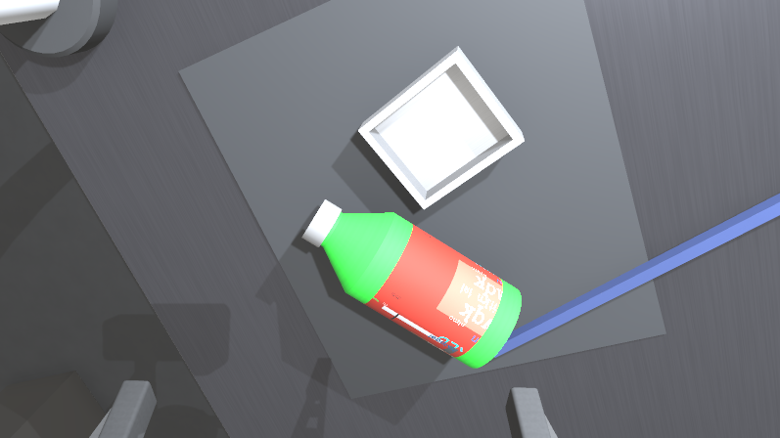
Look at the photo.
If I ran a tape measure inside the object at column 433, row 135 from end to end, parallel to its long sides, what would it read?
7 centimetres.
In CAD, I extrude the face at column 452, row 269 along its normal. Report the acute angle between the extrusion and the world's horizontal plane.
25 degrees.
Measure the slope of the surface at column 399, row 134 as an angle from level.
0 degrees.
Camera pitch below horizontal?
64 degrees.
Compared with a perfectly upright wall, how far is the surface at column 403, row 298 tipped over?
87 degrees.
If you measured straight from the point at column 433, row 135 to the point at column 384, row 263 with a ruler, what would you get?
9 centimetres.
